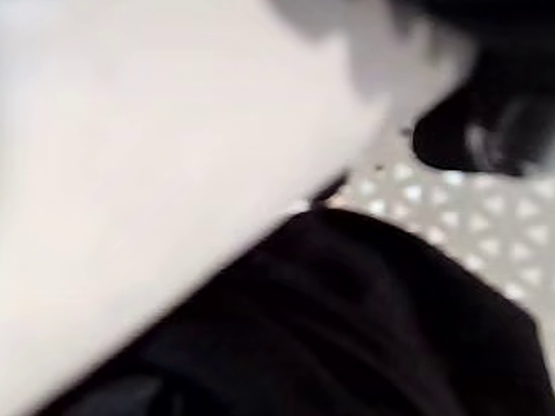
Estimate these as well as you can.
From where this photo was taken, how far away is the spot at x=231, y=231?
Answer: 7.7 cm
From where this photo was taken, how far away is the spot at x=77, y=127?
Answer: 5.2 cm
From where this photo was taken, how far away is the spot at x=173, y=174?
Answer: 6.4 cm
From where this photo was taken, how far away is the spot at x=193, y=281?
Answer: 7.8 cm
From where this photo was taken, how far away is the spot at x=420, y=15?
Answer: 7.6 cm
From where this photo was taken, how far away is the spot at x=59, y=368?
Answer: 6.5 cm
